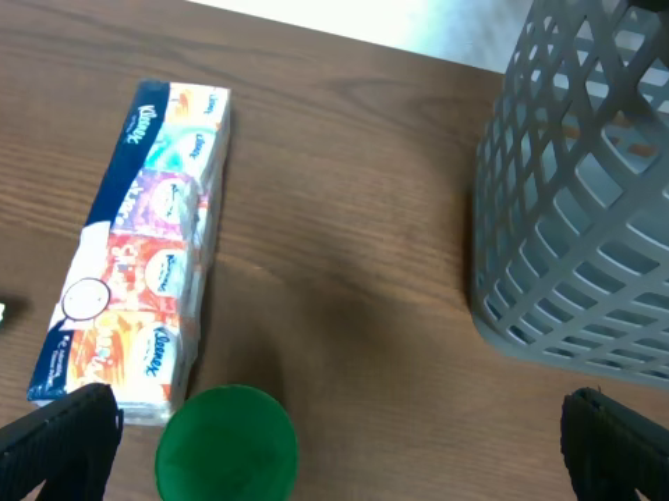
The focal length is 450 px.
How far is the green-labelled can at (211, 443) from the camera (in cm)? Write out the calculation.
Actual span ≈ 6.2 cm
Endpoints: (159, 443), (296, 443)
Span in the image = 296 - 159 = 137 px
Distance from the camera = focal length · actual span / span in the image = 450 · 6.2 / 137 = 20.4 cm
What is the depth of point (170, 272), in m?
0.285
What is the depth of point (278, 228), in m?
0.382
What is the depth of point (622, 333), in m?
0.260
